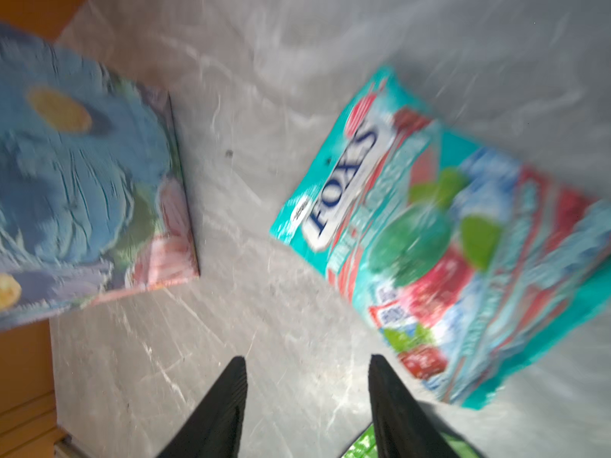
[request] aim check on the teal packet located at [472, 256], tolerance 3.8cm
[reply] No.
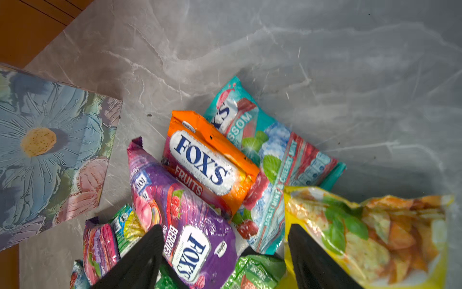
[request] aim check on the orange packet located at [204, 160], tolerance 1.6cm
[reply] No.
